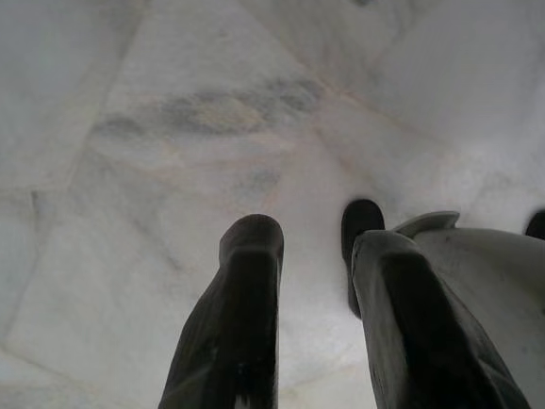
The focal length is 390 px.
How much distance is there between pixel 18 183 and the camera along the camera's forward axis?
666 mm

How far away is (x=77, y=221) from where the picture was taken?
0.665m

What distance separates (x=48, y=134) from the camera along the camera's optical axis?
25.77 inches

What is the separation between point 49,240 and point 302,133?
469 millimetres

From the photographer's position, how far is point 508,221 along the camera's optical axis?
62.1 centimetres

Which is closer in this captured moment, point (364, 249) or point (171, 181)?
point (364, 249)

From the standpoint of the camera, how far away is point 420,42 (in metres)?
0.602

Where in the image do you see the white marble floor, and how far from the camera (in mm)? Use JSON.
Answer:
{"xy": [167, 112], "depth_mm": 638}

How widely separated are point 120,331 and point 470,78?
2.368 feet

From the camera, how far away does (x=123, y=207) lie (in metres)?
0.657

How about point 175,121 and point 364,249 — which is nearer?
point 364,249

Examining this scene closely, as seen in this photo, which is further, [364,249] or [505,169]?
[505,169]

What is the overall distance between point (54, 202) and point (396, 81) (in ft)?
1.994

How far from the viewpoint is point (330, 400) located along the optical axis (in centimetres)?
65.1

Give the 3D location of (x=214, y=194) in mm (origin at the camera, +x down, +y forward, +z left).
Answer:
(-17, 643, 96)

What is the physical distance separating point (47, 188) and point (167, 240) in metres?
0.225

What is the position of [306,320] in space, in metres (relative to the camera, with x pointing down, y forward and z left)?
(0.194, 0.643, -0.058)

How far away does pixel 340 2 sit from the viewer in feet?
1.984
